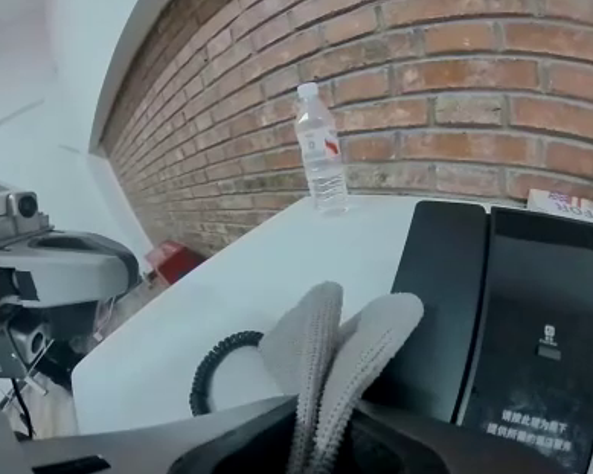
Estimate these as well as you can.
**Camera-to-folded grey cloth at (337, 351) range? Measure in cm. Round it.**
Roughly 10 centimeters from the viewpoint.

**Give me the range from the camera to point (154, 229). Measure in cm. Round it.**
The depth is 183 centimeters.

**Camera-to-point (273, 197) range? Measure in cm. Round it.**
It's roughly 71 centimeters from the lens.

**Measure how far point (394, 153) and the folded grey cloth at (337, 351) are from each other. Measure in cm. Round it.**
That's roughly 43 centimeters.

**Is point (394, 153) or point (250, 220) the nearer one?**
Point (394, 153) sits closer.

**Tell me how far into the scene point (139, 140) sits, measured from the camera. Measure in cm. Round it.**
I'd say 118 centimeters.

